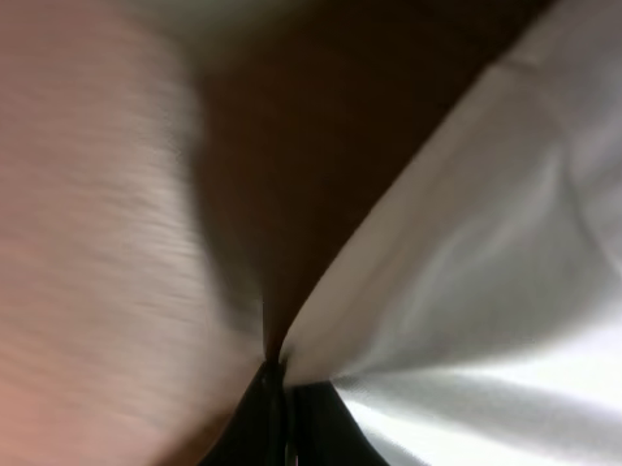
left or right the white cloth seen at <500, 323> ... right
